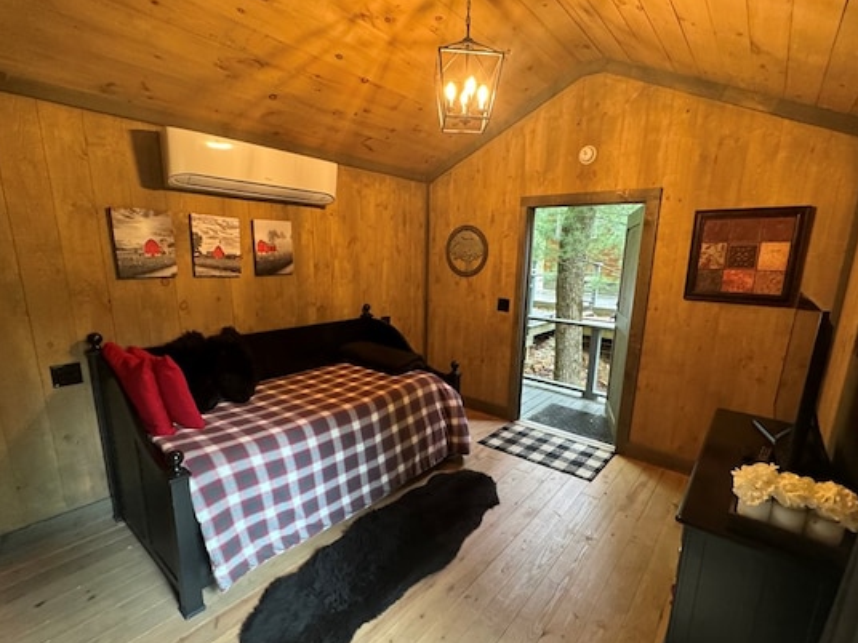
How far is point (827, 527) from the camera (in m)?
1.128
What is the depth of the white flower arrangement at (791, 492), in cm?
114.6
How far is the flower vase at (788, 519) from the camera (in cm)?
116.3
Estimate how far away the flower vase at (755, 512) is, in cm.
120.0
